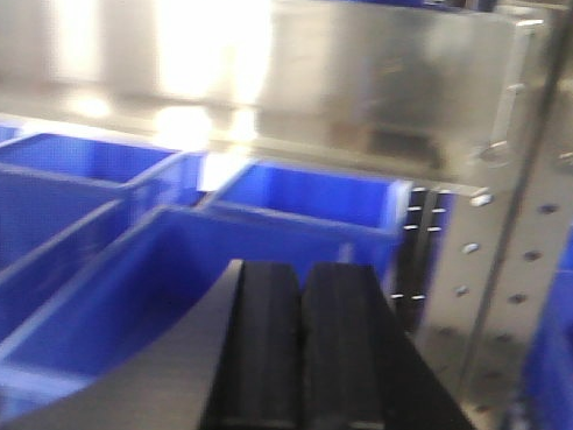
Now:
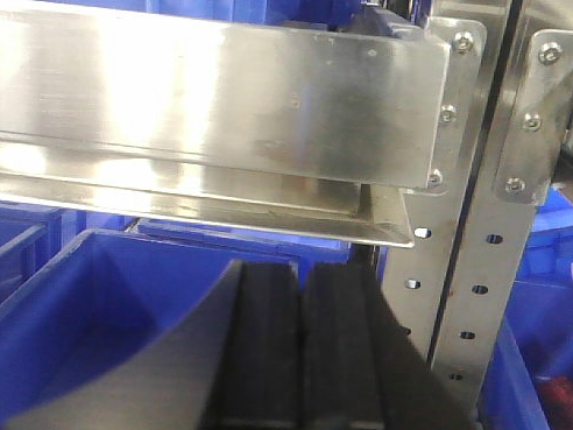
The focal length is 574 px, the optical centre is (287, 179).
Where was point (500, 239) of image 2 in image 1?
[553, 209]
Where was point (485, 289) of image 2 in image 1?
[535, 256]
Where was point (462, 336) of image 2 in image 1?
[513, 298]
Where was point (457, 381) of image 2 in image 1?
[505, 340]
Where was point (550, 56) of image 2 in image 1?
out of view
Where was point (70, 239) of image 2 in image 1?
[144, 214]
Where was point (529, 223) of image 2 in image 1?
out of view
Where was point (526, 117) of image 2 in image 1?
out of view
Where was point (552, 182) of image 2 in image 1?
out of view
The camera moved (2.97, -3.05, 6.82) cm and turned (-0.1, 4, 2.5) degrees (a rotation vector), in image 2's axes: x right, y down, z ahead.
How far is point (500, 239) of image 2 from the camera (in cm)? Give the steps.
In image 1: (553, 209)
Lens distortion: small
Without the rotation = (553, 209) rotated by (0.1, -4, -2.5) degrees = (507, 197)
Parallax in y = 197 - 239 = -42 px
Pixels from centre = 197 - 179 = 18 px
Depth = (focal length * move down - pixels from centre * move ahead) / parallax = (574 * (-3.05) - 18 * 6.82) / (-42) = (-1750.7 - 122.76) / (-42) = -1873.46 / (-42) = 44.6 cm
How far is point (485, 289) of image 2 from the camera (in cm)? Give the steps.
In image 1: (535, 256)
Lens distortion: small
Without the rotation = (535, 256) rotated by (0.1, -4, -2.5) degrees = (492, 243)
Parallax in y = 243 - 289 = -46 px
Pixels from centre = 243 - 179 = 64 px
Depth = (focal length * move down - pixels from centre * move ahead) / parallax = (574 * (-3.05) - 64 * 6.82) / (-46) = (-1750.7 - 436.48) / (-46) = -2187.18 / (-46) = 47.5 cm
